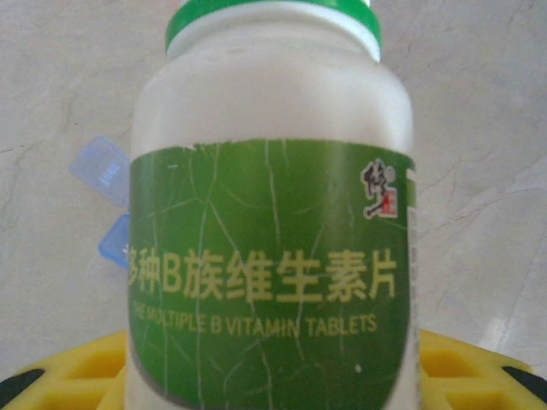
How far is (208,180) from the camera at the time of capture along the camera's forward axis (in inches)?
2.11

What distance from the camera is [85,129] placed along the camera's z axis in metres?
0.26

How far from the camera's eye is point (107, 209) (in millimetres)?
232

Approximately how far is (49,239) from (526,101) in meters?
0.38

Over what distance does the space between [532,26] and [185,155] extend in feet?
1.33

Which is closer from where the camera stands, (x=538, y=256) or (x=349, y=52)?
(x=349, y=52)

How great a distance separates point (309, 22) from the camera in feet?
0.20

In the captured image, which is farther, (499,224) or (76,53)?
(76,53)

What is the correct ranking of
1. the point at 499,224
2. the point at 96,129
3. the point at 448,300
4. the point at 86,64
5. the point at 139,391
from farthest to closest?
the point at 86,64 > the point at 96,129 > the point at 499,224 > the point at 448,300 > the point at 139,391

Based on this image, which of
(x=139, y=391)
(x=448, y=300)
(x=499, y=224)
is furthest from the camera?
(x=499, y=224)

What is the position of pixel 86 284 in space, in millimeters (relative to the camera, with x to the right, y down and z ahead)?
(-114, 49, 209)

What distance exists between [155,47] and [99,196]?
0.509 ft

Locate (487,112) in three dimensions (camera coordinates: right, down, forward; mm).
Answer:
(179, -77, 271)

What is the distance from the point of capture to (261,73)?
55 mm

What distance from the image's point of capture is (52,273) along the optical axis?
0.21 metres

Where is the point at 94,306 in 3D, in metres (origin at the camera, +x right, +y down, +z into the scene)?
(-0.106, 0.061, 0.203)

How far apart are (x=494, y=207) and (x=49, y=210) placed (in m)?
0.31

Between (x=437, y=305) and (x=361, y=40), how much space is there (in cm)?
18.6

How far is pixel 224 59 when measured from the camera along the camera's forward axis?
5.7cm

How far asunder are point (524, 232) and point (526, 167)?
0.06m

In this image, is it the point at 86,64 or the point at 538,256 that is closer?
the point at 538,256

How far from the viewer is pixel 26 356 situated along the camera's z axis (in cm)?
19.1

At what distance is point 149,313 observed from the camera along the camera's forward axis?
57mm
